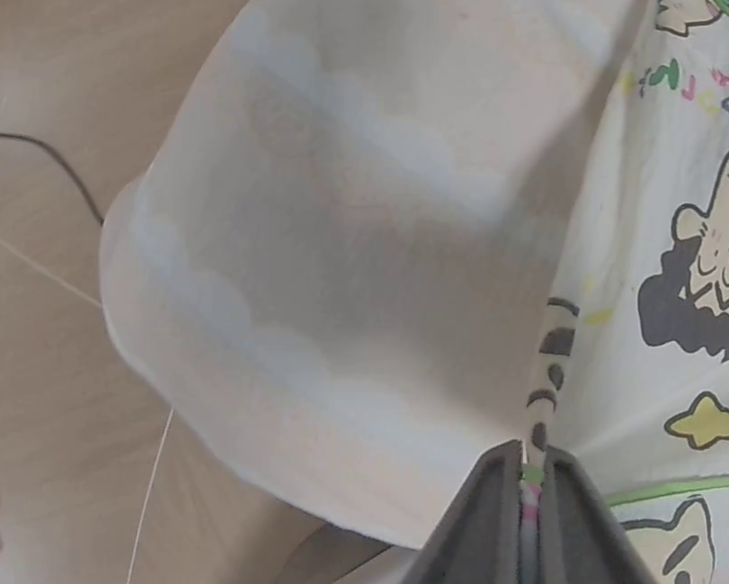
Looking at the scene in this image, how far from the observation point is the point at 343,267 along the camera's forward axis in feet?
0.495

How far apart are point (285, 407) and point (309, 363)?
1.9 centimetres

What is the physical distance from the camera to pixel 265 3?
153 millimetres

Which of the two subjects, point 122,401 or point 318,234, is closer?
point 318,234

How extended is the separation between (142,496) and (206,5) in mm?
643

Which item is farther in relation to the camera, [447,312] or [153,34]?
[153,34]

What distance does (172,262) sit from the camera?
0.164 metres

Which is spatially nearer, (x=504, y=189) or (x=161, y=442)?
(x=504, y=189)

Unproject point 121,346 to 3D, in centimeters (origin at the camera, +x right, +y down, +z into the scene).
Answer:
(-10.8, 2.6, 21.1)

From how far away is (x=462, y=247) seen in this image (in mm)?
147

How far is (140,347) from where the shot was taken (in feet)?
0.626

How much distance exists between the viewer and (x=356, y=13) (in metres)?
0.146

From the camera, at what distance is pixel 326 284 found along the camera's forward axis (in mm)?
152

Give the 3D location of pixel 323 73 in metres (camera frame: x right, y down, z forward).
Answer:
(-0.017, -0.071, 0.148)

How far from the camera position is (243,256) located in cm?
15.6

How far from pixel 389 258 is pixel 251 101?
7.0 cm

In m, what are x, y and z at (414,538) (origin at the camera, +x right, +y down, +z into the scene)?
(0.015, 0.099, 0.183)

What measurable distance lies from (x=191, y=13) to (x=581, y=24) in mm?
582

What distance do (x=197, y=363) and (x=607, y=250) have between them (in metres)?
0.138

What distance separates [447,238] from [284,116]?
0.067 meters

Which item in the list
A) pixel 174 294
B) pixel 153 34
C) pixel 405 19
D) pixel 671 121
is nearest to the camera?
pixel 671 121

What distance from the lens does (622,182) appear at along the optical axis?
10.3cm

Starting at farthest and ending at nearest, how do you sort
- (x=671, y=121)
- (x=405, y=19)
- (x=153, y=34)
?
(x=153, y=34)
(x=405, y=19)
(x=671, y=121)
